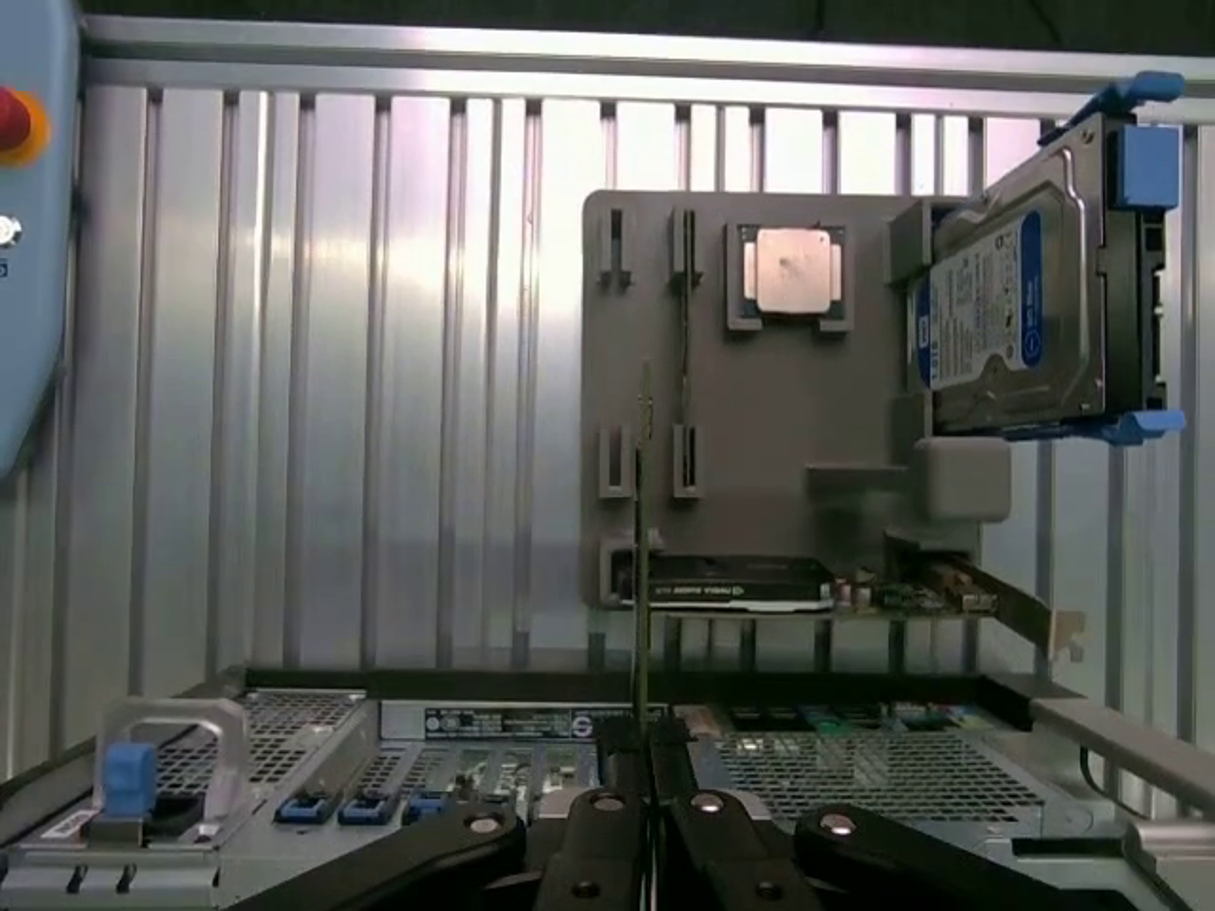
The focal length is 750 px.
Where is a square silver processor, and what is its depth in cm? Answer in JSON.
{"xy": [790, 264], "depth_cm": 37.6}
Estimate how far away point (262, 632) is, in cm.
38.5
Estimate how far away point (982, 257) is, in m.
0.313
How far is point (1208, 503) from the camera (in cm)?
40.3
